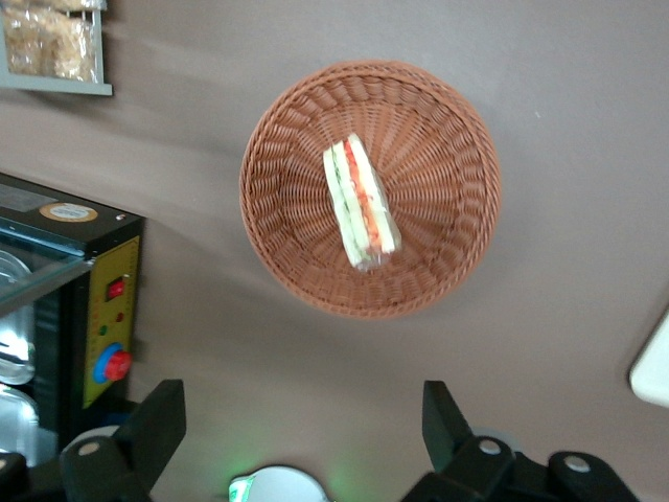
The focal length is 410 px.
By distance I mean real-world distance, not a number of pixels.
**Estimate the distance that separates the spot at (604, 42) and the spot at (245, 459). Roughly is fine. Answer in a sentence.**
A straight line from the spot at (604, 42) to the spot at (245, 459) would be 76 centimeters long.

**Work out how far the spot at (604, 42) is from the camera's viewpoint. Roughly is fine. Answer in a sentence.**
From the viewpoint of this photo, the spot at (604, 42) is 42 centimeters away.

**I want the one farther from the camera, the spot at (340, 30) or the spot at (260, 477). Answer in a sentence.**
Of the spot at (340, 30) and the spot at (260, 477), the one sitting further away is the spot at (260, 477).

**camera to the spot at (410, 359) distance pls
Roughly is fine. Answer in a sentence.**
The photo places the spot at (410, 359) at a depth of 58 centimeters.

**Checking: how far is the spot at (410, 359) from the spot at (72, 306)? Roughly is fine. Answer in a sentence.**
In the real scene, the spot at (410, 359) and the spot at (72, 306) are separated by 44 centimeters, point to point.

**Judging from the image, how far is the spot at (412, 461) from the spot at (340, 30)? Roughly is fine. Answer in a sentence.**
A straight line from the spot at (412, 461) to the spot at (340, 30) would be 62 centimeters long.

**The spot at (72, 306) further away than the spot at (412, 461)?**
no

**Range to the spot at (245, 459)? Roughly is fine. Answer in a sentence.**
The spot at (245, 459) appears at a camera distance of 69 centimeters.

